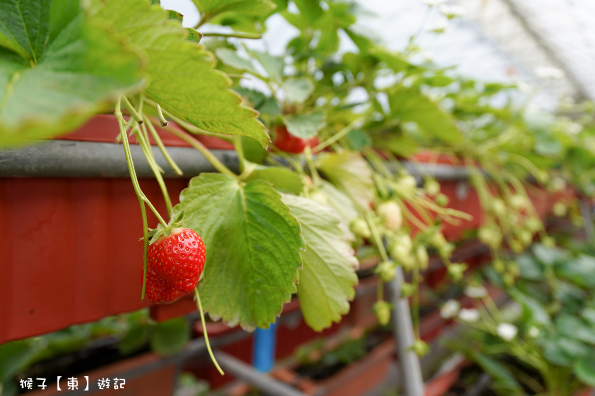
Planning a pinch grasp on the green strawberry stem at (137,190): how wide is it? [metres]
0.002 m
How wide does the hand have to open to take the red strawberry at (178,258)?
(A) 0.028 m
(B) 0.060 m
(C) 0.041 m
A
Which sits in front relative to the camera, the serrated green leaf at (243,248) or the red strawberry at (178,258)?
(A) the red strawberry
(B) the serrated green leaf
A
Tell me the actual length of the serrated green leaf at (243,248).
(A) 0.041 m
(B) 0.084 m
B
